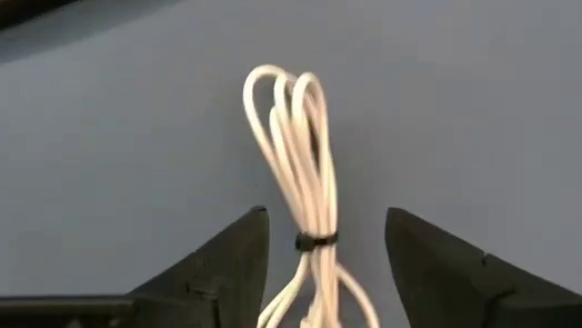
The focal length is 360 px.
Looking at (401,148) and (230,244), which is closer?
(230,244)

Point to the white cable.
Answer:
[303, 167]

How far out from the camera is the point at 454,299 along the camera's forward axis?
69 millimetres

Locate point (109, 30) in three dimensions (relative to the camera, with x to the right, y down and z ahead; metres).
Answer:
(-0.099, -0.072, 0.194)

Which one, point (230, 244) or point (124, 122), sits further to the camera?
point (124, 122)

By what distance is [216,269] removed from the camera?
0.220 feet

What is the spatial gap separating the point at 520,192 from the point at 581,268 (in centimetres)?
5.0

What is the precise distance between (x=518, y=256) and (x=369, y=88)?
0.117 meters

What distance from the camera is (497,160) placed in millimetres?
187

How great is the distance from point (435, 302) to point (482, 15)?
174mm

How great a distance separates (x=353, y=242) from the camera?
0.188 m

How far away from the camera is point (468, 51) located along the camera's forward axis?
0.189 meters

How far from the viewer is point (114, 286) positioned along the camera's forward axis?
193 millimetres

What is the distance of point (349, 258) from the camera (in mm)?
188

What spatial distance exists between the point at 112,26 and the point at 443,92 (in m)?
0.182

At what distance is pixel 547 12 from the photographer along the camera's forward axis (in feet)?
0.617

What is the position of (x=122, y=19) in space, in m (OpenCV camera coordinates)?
(-0.091, -0.079, 0.194)
